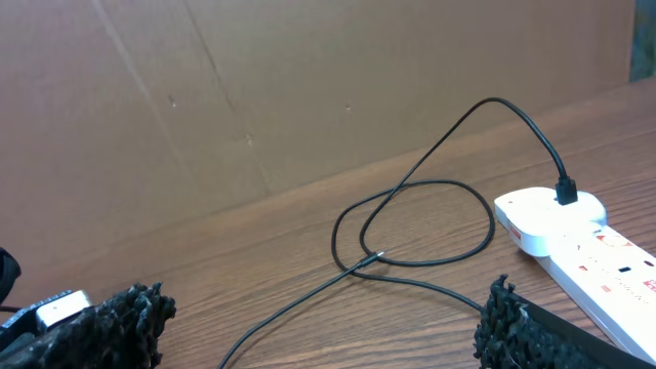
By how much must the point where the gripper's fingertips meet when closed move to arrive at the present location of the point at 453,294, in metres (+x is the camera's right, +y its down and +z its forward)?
(0.116, 0.066, 0.204)

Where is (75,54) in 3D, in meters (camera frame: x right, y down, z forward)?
(-0.424, -0.218, 0.560)

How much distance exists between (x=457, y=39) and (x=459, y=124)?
0.143 metres

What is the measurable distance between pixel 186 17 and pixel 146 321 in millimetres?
569

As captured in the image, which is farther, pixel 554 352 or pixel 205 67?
pixel 205 67

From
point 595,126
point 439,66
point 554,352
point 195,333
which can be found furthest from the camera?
point 439,66

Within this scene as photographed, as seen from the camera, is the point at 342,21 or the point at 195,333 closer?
the point at 195,333

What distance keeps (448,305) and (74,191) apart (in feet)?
2.383

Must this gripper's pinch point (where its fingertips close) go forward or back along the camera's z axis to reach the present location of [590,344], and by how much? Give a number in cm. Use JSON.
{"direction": "back", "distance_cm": 3.3}

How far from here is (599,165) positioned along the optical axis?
0.394 m

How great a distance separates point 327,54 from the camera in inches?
21.72

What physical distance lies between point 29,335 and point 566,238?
0.443m

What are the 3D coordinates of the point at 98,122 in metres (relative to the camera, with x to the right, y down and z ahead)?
(-0.416, -0.112, 0.607)

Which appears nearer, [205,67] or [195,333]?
[195,333]

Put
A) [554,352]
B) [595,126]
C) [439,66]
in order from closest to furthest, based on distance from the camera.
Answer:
[554,352] < [595,126] < [439,66]

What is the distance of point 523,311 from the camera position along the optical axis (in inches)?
3.07

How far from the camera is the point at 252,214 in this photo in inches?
23.89

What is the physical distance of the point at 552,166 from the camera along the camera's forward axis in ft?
1.395

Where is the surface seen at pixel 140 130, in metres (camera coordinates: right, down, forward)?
(-0.341, -0.097, 0.613)

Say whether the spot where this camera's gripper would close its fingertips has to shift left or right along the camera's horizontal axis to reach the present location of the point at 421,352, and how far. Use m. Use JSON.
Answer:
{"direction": "right", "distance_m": 0.079}

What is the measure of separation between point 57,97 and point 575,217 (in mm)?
775

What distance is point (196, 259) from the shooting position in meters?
0.532

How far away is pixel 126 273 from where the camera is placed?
0.573 meters

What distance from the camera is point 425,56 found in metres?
0.550

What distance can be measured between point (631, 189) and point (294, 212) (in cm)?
43.1

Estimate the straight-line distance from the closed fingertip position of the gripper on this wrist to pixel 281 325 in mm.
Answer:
279

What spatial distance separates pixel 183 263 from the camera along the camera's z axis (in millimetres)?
531
